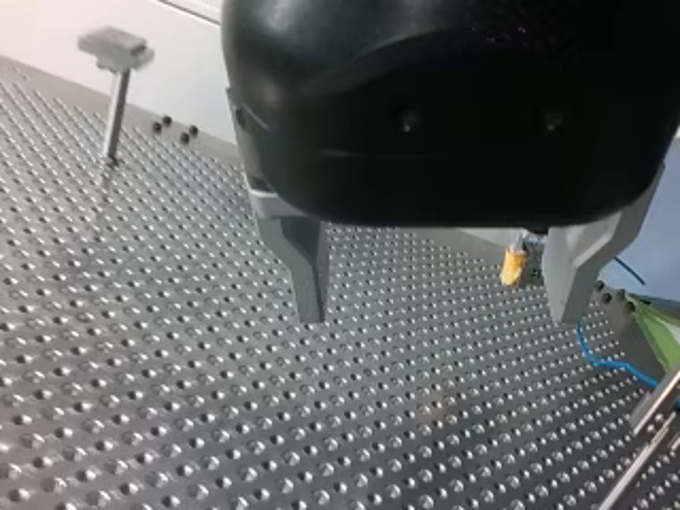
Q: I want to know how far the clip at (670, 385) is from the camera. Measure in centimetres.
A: 28.2 cm
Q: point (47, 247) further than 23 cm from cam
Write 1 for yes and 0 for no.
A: 1
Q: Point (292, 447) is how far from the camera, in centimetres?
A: 36.2 cm
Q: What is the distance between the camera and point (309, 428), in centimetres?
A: 38.1 cm
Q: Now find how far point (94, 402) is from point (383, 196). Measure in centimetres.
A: 29.6 cm
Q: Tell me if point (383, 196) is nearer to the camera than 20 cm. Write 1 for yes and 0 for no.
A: 1
